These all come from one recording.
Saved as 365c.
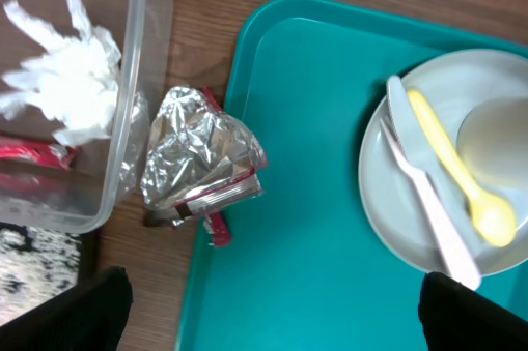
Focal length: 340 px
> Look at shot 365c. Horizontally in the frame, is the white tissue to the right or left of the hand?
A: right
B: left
B
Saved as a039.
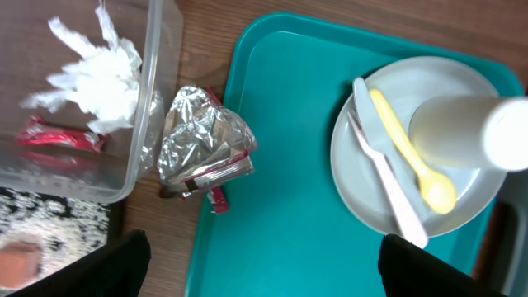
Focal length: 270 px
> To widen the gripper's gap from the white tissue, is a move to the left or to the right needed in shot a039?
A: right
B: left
A
